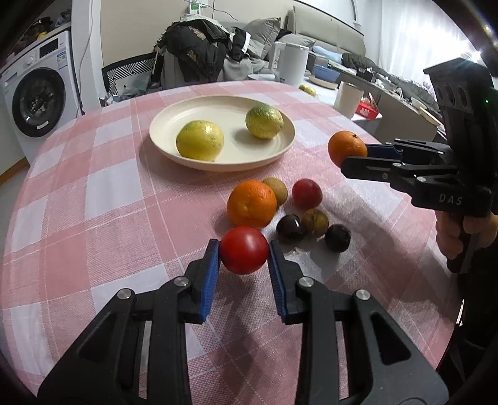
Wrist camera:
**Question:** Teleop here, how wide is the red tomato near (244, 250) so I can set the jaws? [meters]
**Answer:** About 0.029 meters.

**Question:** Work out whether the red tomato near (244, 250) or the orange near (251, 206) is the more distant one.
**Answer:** The orange.

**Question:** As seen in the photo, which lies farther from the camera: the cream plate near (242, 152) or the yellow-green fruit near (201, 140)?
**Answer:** The cream plate.

